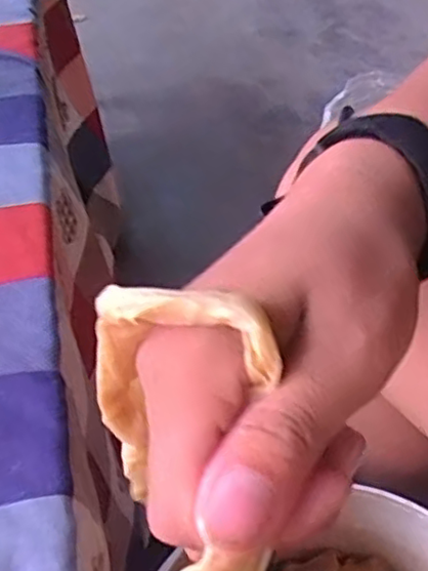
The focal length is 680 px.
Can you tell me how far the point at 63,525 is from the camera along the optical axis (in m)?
0.329

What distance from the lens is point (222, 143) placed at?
1136 millimetres

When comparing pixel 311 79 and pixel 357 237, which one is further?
pixel 311 79

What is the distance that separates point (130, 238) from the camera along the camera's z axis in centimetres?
98.4

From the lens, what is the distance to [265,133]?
3.821ft

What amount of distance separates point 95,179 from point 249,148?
26.5cm

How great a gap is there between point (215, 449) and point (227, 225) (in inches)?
35.46

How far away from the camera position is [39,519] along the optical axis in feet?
1.084

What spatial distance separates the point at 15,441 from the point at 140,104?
98.0 cm

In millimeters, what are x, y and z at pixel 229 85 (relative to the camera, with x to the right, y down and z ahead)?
(30, -379, 1287)

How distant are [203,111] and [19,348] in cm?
87.5

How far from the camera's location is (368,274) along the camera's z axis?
7.18 inches

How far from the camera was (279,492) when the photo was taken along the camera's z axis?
0.504 feet

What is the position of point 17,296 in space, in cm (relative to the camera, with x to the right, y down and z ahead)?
(-12.5, 0.7, 42.9)

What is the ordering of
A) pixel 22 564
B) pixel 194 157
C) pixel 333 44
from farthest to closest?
pixel 333 44, pixel 194 157, pixel 22 564

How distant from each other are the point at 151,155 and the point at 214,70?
1.076 ft

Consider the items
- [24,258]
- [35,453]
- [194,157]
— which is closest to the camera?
[35,453]

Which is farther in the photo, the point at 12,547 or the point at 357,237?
the point at 12,547

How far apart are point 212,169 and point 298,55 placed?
446 mm

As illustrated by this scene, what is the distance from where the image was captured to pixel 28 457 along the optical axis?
1.162 ft

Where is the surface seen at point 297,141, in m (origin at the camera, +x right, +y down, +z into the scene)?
(0.140, -0.241, 1.144)

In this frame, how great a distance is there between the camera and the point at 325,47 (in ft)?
4.685

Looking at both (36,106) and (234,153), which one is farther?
(234,153)
